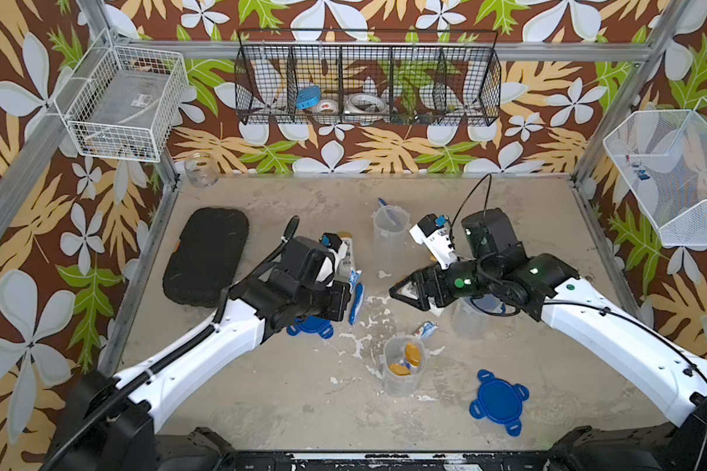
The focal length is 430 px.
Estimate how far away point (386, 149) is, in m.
1.202
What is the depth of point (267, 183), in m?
1.225
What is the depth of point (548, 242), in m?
1.087
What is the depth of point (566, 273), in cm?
56.9
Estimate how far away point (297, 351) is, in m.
0.918
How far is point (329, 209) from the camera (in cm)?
116.1
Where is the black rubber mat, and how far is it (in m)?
(203, 265), 0.964 m
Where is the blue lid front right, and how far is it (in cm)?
(500, 401), 84.0 cm
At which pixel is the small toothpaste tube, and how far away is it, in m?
(428, 328), 0.931 m
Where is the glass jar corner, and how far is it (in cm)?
(202, 168), 124.0 cm
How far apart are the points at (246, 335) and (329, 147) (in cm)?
74.0
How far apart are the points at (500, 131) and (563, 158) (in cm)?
23.2
